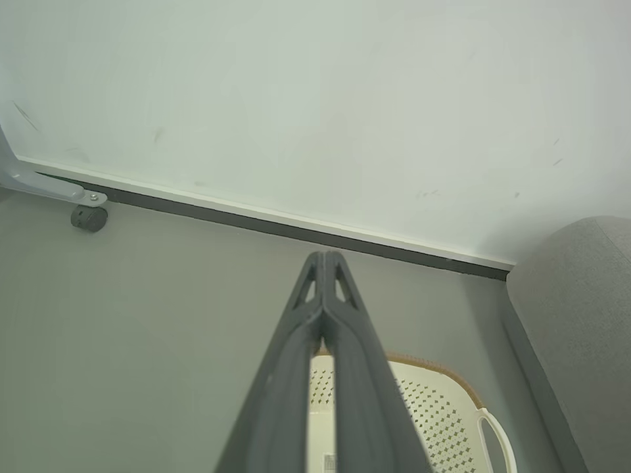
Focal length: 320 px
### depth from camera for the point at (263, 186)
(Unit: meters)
0.693 m

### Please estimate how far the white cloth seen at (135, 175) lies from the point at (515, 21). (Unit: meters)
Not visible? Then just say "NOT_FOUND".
NOT_FOUND

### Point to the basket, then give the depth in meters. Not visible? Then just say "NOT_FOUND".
(426, 406), 0.488 m

